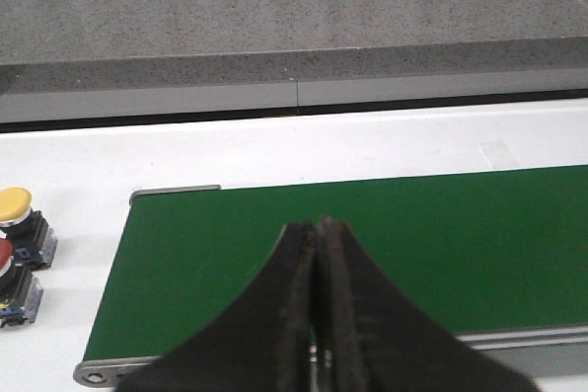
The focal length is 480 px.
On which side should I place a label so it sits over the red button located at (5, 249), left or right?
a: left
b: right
a
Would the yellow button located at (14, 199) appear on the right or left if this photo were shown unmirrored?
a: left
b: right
a
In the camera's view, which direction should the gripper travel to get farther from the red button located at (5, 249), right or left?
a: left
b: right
b
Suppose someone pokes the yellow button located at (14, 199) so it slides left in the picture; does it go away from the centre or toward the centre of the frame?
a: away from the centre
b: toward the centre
a
